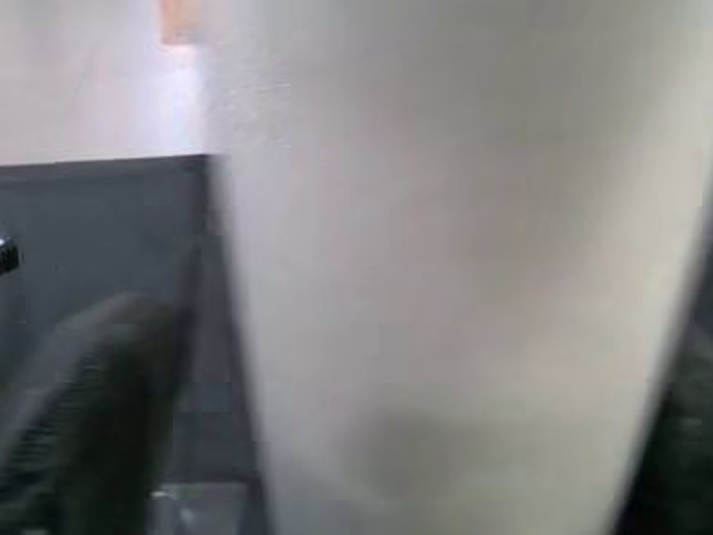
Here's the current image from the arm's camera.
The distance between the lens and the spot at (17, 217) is 386 millimetres.
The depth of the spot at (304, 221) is 52 millimetres.
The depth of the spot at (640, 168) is 51 millimetres.
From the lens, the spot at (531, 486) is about 64 millimetres away.
